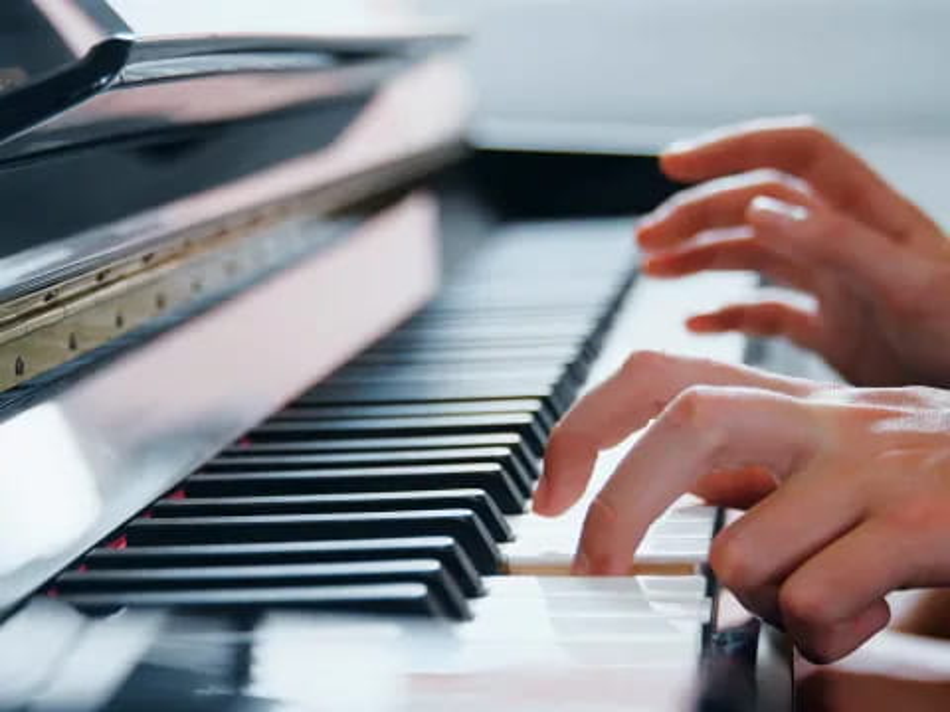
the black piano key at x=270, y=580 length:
8.7cm
